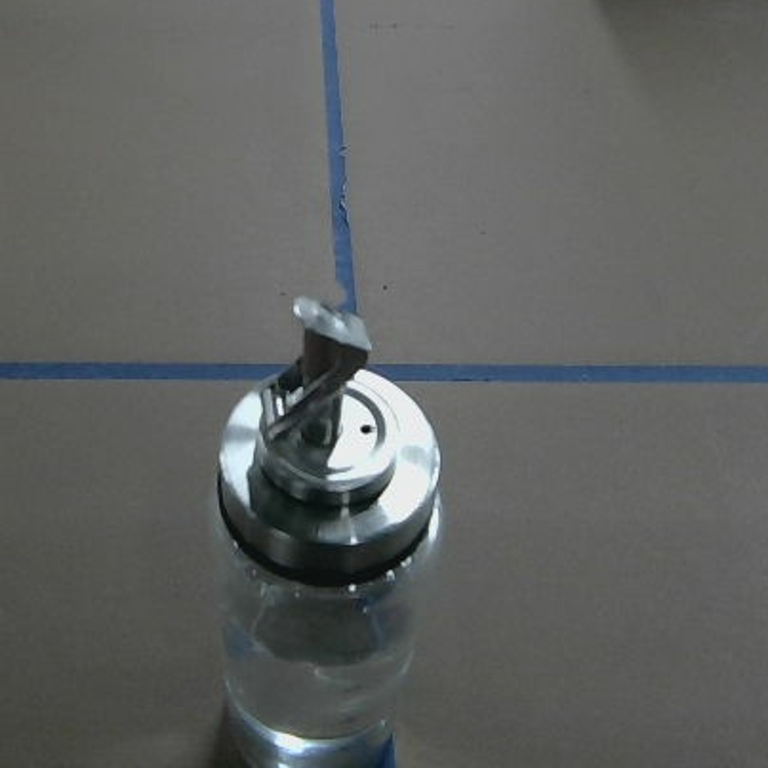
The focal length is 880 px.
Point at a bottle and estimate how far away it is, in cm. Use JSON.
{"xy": [326, 490], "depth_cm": 19.0}
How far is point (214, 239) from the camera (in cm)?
49.2
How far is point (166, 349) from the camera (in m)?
0.437
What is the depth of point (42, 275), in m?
0.470
